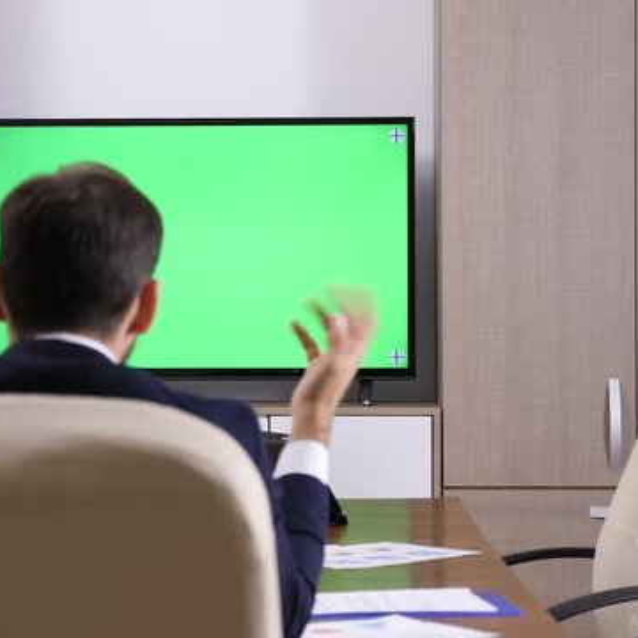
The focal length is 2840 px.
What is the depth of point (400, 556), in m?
5.874
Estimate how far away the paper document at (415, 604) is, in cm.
519.6
